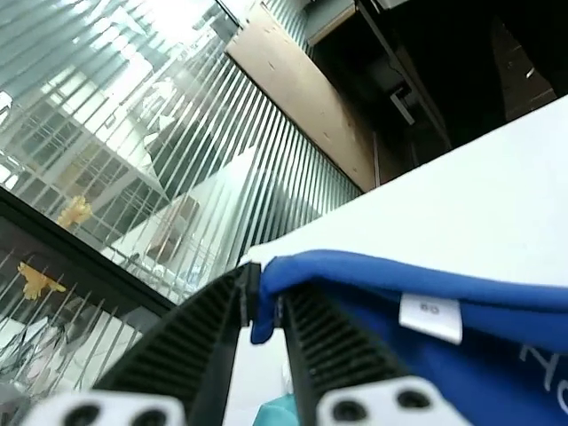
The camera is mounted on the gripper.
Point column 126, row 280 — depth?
25.1 in or so.

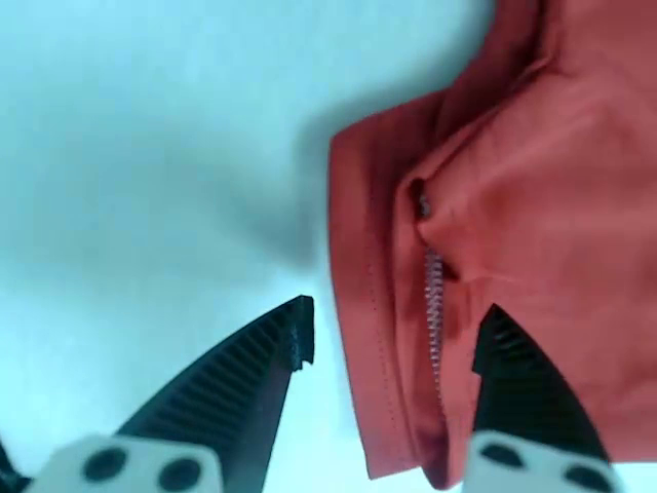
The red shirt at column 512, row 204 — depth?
4.9 in or so.

